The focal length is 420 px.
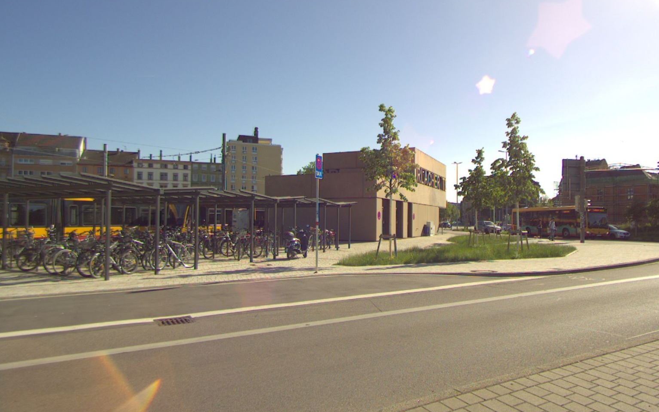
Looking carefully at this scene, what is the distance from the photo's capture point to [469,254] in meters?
16.2

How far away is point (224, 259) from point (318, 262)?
3.41m

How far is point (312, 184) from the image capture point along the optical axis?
1202 inches

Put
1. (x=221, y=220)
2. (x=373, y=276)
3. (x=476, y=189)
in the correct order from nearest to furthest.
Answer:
(x=373, y=276)
(x=476, y=189)
(x=221, y=220)

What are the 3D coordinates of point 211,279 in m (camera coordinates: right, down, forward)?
(-2.75, 1.66, 10.13)

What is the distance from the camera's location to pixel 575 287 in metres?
8.61

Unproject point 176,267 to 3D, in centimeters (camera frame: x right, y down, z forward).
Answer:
(-461, 181, 1311)

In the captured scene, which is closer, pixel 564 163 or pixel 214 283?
pixel 214 283

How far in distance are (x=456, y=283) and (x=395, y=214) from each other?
2388 cm

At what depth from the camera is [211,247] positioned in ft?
56.5

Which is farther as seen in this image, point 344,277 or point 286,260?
point 286,260

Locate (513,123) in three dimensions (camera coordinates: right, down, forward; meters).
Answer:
(8.24, -3.52, 18.51)

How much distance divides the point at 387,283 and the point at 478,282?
7.19 ft

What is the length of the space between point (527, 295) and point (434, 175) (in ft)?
122

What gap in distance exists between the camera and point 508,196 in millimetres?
18242

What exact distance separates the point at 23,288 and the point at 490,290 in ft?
31.5

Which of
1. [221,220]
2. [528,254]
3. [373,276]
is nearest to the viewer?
[373,276]

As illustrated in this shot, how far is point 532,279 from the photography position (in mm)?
10080

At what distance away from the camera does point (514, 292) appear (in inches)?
327

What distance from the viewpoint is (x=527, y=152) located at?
723 inches

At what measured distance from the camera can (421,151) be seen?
39289 millimetres

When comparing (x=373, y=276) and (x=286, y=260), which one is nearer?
(x=373, y=276)

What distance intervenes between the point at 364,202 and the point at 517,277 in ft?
60.7
